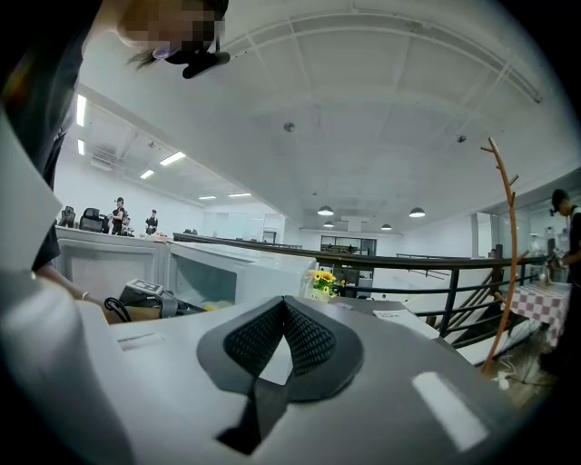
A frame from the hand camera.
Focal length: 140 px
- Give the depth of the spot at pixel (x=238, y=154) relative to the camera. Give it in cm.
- 235.4 cm
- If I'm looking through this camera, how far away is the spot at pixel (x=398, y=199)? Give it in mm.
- 4333 mm
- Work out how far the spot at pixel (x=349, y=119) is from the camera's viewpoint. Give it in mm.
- 2167 mm
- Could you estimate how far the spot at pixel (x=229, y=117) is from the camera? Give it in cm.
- 190.3 cm
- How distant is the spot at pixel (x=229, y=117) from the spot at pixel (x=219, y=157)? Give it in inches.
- 30.3 in
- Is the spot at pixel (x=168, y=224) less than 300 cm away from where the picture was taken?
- no
